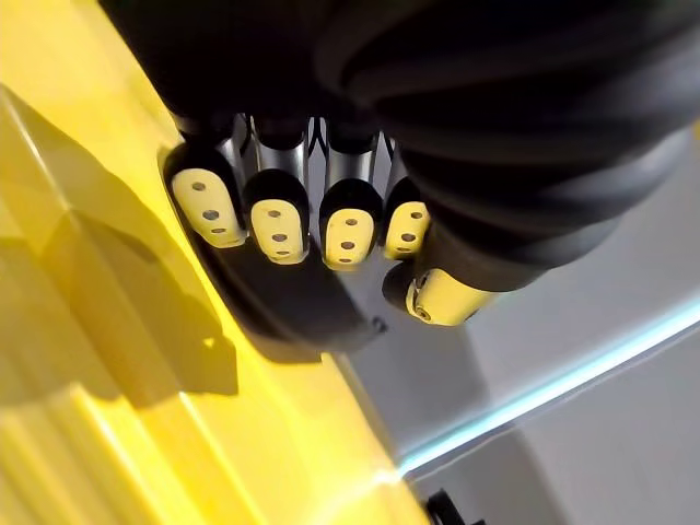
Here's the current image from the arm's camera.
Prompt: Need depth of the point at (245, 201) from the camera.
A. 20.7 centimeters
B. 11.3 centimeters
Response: B.

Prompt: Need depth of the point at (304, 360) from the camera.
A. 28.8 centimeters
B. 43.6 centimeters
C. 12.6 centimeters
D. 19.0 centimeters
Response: A.

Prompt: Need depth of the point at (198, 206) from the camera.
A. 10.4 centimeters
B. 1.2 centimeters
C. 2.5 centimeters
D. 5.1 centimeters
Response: A.

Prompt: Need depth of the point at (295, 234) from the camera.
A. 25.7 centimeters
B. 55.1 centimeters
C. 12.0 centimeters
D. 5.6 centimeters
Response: C.

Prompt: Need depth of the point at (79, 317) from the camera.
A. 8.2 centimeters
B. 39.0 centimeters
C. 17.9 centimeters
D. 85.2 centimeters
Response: A.

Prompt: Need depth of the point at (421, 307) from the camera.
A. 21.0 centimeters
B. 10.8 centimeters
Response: B.

